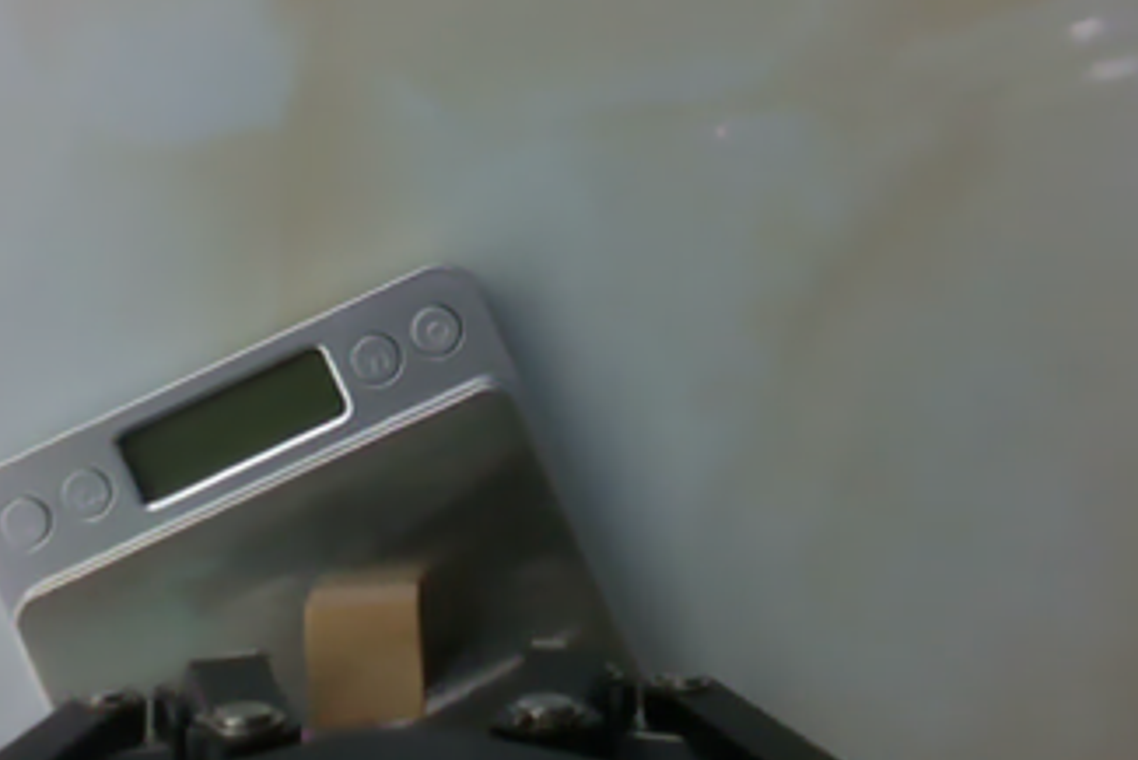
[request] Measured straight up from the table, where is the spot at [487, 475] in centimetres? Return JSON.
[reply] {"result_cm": 1.5}
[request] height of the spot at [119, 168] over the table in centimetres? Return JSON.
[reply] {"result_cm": 0.0}
